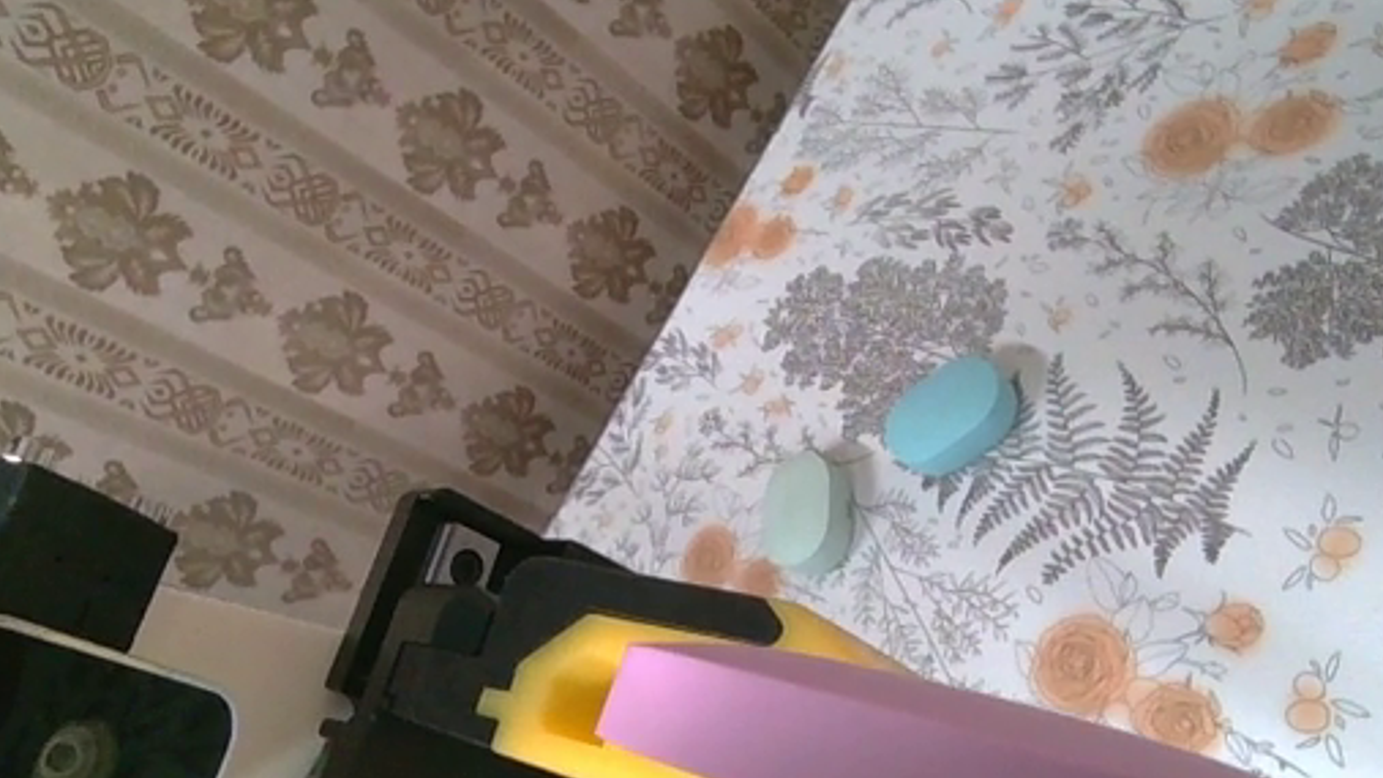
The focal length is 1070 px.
Estimate the width of the mint oval case @ (808,514): is it above 0.88 inches?
[A] Yes
[B] No
=> [A]
In the camera's frame, what displacement brings the teal oval case @ (950,416) to where the mint oval case @ (808,514) is? Give left/right, up/down and forward/back.
[A] left: 2.3 inches / up: 1.8 inches / forward: 1.5 inches
[B] left: 2.3 inches / down: 1.8 inches / forward: 1.5 inches
[C] right: 2.3 inches / down: 1.8 inches / forward: 1.5 inches
[D] right: 2.3 inches / up: 1.8 inches / forward: 1.5 inches
=> [B]
